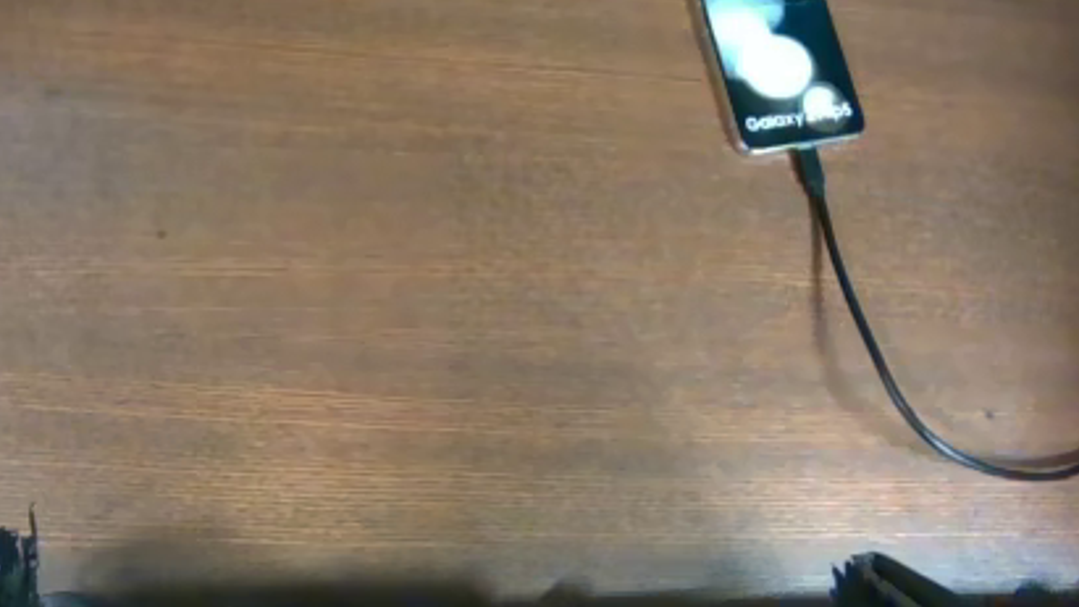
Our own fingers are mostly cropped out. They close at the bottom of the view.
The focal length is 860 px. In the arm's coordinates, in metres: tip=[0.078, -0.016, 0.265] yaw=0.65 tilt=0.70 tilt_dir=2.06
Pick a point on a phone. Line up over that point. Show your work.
Phone: pixel (783, 85)
Spot straight below the gripper: (360, 519)
Offset right in the picture ≈ 0.208 m
Offset up in the picture ≈ 0.215 m
Picture right, in the arm's axes = (cos(yaw), sin(yaw)) = (cos(0.65), sin(0.65)) = (0.796, 0.605)
Picture up, in the arm's axes = (-sin(yaw), cos(yaw)) = (-0.605, 0.796)
Move = offset right * picture right + offset up * picture up = 0.208 * (0.796, 0.605) + 0.215 * (-0.605, 0.796) = (0.035, 0.297) m
New position = tip + move = (0.078, -0.016) + (0.035, 0.297) = (0.113, 0.281) m
Distance to move = sqrt(0.035^2 + 0.297^2) = 0.299 m
Lined up before the move (within 0.02 m)? 0.299 >= 0.02, so no
